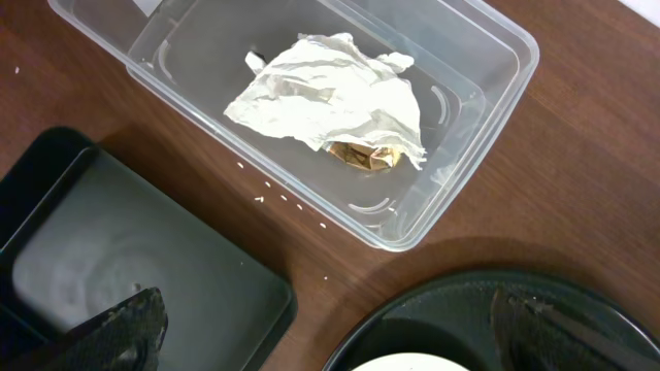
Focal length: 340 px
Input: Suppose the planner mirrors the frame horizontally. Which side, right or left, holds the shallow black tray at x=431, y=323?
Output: left
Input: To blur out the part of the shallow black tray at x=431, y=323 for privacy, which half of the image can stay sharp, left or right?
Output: left
